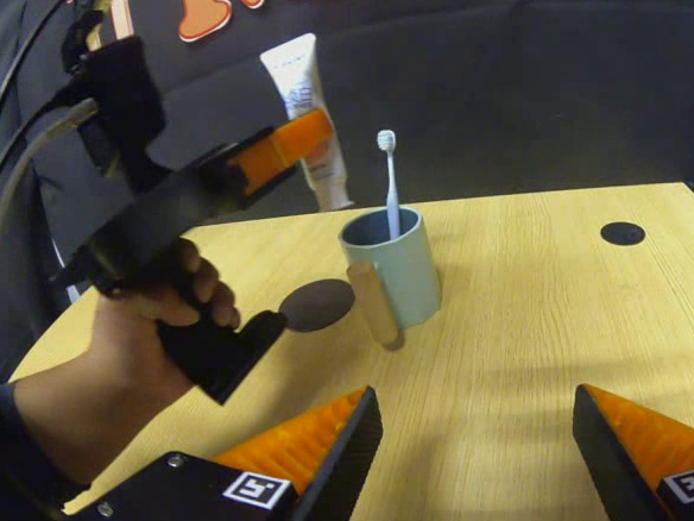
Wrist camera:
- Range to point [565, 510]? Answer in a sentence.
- The camera sees point [565, 510] at a depth of 16.0 centimeters.
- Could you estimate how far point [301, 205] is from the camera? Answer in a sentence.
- Judging by eye, point [301, 205] is 68.3 centimeters from the camera.
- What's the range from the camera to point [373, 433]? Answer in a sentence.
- Relative to the camera, point [373, 433] sits at a depth of 14.8 centimeters.
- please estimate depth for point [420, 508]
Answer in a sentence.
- In this image, the depth of point [420, 508] is roughly 20.3 centimeters.
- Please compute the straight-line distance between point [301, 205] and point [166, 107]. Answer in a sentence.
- A straight line from point [301, 205] to point [166, 107] would be 36.4 centimeters long.
